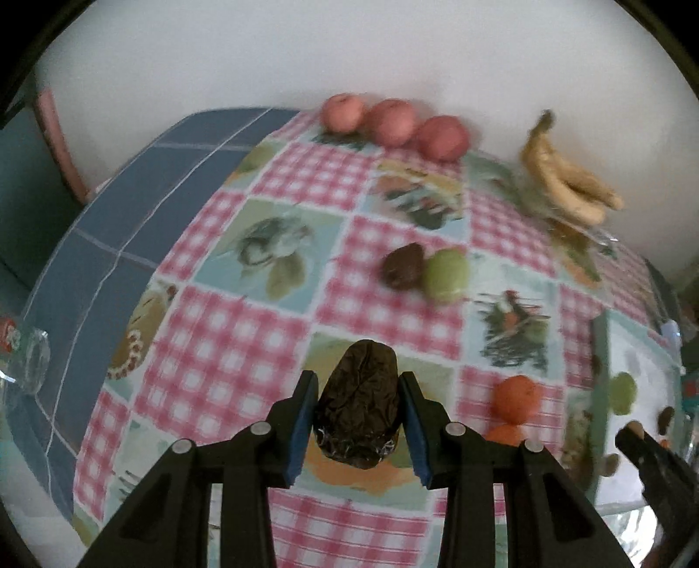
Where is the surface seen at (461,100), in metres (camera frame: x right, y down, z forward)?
(0.178, -0.343, 0.320)

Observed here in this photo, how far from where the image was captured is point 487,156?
38.1 centimetres

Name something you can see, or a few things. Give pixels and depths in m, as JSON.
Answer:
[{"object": "wrinkled dark fruit", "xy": [359, 406], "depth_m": 0.096}]

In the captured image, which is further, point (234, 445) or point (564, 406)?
point (564, 406)

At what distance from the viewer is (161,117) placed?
42.5 centimetres

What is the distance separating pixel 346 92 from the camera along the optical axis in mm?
362

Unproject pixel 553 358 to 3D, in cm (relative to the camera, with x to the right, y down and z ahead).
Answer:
(20.2, 5.1, 21.4)

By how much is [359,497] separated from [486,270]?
23.6 centimetres

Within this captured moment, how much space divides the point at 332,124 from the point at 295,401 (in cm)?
39.4

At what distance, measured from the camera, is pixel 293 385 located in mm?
186

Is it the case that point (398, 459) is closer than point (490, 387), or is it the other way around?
point (398, 459)

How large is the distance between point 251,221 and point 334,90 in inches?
12.78

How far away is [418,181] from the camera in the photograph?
305 millimetres

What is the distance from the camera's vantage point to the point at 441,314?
22.5cm

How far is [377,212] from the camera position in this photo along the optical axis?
10.64 inches

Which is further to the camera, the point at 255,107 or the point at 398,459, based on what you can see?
the point at 255,107

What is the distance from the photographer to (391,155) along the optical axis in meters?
0.34

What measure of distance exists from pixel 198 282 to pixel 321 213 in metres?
0.14
